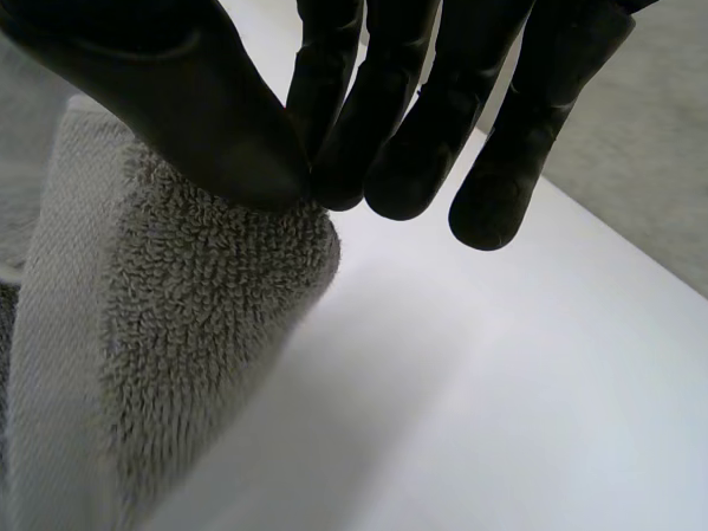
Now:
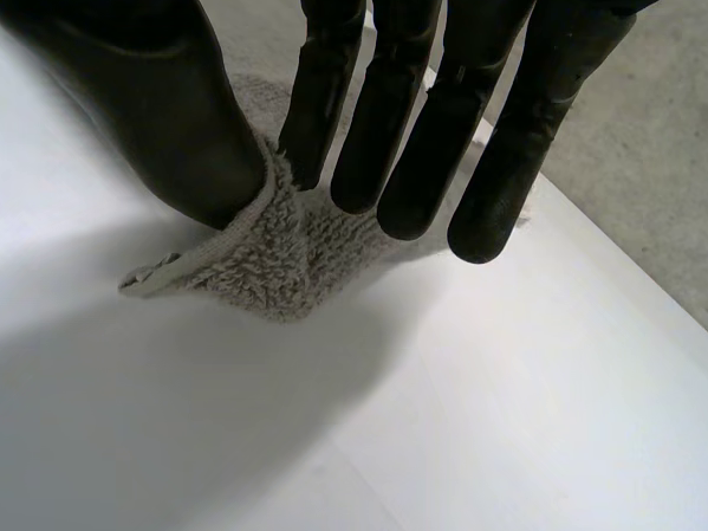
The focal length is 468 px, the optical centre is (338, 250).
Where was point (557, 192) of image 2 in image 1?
[559, 192]
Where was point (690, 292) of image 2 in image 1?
[693, 270]
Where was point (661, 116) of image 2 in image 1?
[643, 117]
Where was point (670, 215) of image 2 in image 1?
[664, 204]
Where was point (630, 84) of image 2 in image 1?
[611, 92]
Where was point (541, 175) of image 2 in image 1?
[543, 178]
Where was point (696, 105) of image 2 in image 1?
[673, 105]
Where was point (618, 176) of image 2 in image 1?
[613, 174]
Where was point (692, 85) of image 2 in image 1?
[666, 88]
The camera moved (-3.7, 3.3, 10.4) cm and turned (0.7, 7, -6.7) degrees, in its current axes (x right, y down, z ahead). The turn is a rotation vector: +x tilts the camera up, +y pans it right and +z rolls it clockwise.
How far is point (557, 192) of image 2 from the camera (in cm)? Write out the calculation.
Match in image 1: (559, 192)
Lens distortion: small
With the camera's turn undone = (559, 192) rotated by (-0.7, -7, 6.7) degrees = (497, 222)
Parallax in x = 497 − 557 = -60 px
Pixels from centre = 497 − 338 = 159 px
Depth = (focal length × move right − pixels from centre × move ahead) ÷ parallax = (468 × (-3.7) − 159 × 10.4) ÷ (-60) = (-1731.6 − 1653.6) ÷ (-60) = -3385.2 ÷ (-60) = 56.4 cm
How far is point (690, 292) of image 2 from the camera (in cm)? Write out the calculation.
Match in image 1: (693, 270)
Lens distortion: small
With the camera's turn undone = (693, 270) rotated by (-0.7, -7, 6.7) degrees = (606, 309)
Parallax in x = 606 − 690 = -84 px
Pixels from centre = 606 − 338 = 268 px
Depth = (focal length × move right − pixels from centre × move ahead) ÷ parallax = (468 × (-3.7) − 268 × 10.4) ÷ (-84) = (-1731.6 − 2787.2) ÷ (-84) = -4518.8 ÷ (-84) = 53.8 cm
